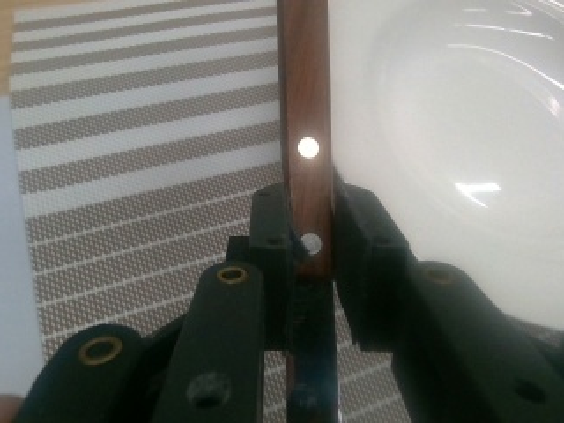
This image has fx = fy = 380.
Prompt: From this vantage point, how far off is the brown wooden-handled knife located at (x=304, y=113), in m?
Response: 0.099 m

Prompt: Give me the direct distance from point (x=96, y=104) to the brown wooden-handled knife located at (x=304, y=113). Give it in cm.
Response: 13.2 cm

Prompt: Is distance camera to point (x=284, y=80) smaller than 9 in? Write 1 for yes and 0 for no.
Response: 1

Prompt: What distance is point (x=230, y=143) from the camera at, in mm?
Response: 188 mm

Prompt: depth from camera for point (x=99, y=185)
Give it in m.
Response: 0.170 m

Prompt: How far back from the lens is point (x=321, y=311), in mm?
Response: 94 mm

